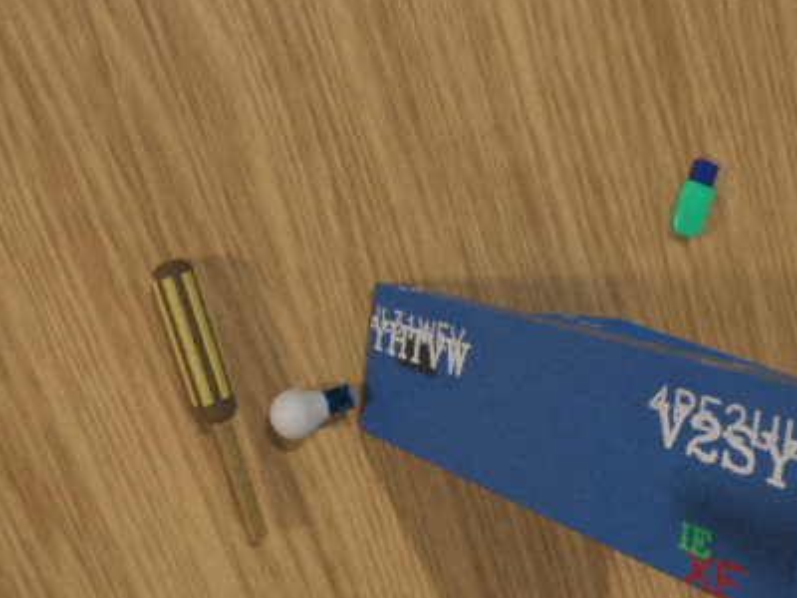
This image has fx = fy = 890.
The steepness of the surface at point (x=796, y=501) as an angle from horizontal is 67°.
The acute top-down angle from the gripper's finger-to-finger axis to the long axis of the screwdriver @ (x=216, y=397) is 74°.
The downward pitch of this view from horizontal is 71°.
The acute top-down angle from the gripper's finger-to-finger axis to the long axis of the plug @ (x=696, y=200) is 71°.
